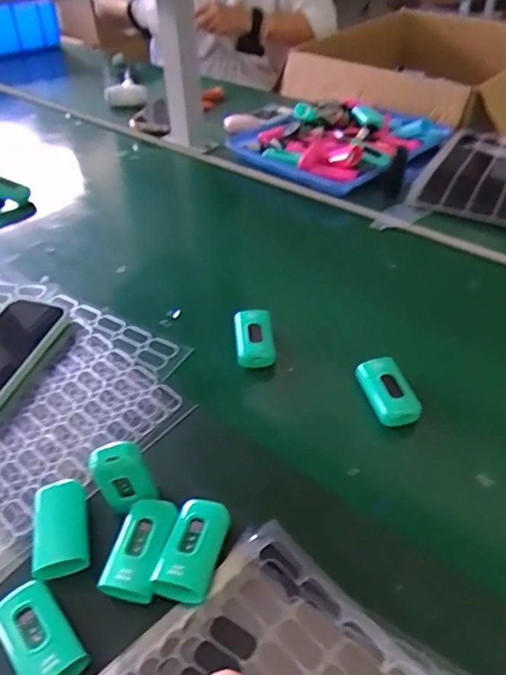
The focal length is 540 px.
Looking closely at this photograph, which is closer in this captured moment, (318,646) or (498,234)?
(318,646)

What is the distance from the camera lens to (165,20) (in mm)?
715

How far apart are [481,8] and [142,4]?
194.7 cm

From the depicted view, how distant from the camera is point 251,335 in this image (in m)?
0.523

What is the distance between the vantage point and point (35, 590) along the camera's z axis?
35.0 cm

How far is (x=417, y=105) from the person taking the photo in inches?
37.40

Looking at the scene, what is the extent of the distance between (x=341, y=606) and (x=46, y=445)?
27.0 centimetres

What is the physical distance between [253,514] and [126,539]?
3.65 inches

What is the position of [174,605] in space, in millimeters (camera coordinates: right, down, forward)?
(-52, 176, 353)

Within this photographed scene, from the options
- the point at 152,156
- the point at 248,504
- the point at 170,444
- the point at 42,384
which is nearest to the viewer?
the point at 248,504

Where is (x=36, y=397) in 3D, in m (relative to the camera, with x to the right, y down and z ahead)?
(-0.199, 0.055, 0.492)

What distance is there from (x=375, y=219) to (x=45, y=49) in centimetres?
94.3

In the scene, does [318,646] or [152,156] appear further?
[152,156]

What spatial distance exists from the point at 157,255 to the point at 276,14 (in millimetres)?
599

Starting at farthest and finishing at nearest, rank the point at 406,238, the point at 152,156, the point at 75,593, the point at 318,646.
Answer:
the point at 152,156 > the point at 406,238 > the point at 75,593 > the point at 318,646

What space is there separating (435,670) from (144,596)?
0.187m

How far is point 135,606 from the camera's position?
35.6cm

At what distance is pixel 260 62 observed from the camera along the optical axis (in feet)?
3.946

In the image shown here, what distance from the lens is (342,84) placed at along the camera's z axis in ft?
3.269

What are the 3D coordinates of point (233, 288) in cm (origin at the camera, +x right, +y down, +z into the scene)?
(-3.4, -8.5, 92.6)

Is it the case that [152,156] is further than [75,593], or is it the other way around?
[152,156]

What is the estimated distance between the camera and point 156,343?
0.533 metres

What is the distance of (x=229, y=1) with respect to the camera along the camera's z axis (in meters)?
1.119
